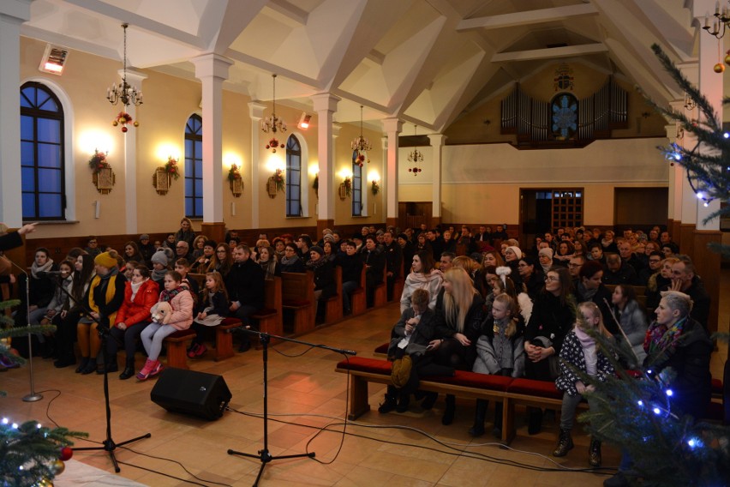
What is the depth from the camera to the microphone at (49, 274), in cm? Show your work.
Opposite edges: (33, 274), (61, 273)
Actual span across the view ≈ 35.4 cm
Span in the image = √((61 - 33)² + (274 - 273)²) = 28 px
Focal length ≈ 580 px
Distance = focal length · actual span / span in the image = 580 · 35.4 / 28 = 733.3 cm
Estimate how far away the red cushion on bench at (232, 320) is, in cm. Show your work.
Opposite edges: (220, 324), (241, 321)
Actual span across the view ≈ 25.9 cm
Span in the image = √((241 - 220)² + (324 - 321)²) = 21 px
Distance = focal length · actual span / span in the image = 580 · 25.9 / 21 = 715.3 cm
